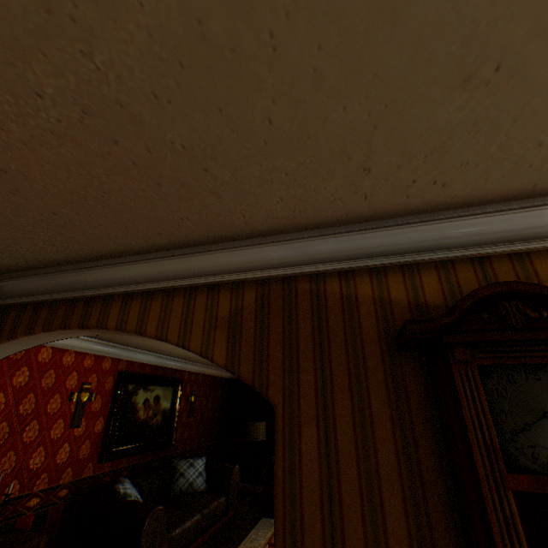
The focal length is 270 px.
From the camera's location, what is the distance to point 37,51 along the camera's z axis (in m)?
0.76

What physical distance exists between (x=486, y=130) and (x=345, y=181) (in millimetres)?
507

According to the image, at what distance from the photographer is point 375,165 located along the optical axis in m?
1.12

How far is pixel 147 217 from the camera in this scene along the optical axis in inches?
57.5

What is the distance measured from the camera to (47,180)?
1.21m

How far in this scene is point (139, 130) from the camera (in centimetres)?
99

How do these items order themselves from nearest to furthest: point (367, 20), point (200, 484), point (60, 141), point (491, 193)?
point (367, 20)
point (60, 141)
point (491, 193)
point (200, 484)

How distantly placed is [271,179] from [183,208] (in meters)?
0.49

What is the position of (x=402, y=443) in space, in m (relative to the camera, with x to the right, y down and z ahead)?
(0.54, 0.71, 1.15)

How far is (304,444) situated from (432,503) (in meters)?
0.52

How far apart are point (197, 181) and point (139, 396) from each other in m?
5.47

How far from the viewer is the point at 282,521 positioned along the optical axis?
115 cm

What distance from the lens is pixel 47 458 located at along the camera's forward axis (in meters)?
3.71

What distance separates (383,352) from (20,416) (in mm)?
4527

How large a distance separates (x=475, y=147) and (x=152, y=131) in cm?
120

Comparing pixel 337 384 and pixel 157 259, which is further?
pixel 157 259

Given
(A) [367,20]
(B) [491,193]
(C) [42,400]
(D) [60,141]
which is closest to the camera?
(A) [367,20]

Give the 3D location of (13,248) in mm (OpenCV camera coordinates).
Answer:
(-1691, -164, 1777)

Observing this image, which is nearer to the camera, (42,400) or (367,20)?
(367,20)

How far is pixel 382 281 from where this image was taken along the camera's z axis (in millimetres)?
1449

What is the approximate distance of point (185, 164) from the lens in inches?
44.4

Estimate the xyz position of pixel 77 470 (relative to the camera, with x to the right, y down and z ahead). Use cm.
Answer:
(-292, 292, 407)

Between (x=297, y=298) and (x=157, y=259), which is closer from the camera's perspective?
(x=297, y=298)
